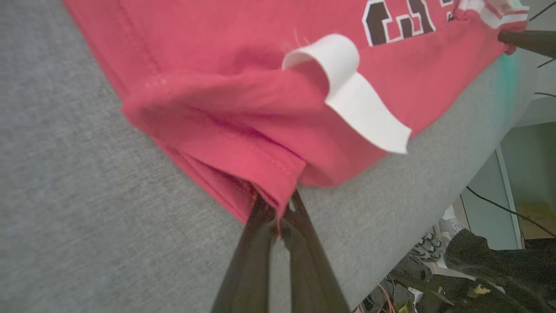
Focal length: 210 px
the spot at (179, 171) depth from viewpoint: 3.5 inches
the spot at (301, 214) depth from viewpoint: 3.2 inches
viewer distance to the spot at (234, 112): 3.2 inches
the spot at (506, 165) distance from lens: 32.1 inches
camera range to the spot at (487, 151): 10.1 inches
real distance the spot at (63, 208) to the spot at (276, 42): 4.3 inches
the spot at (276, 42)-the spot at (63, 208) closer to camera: The spot at (63, 208)
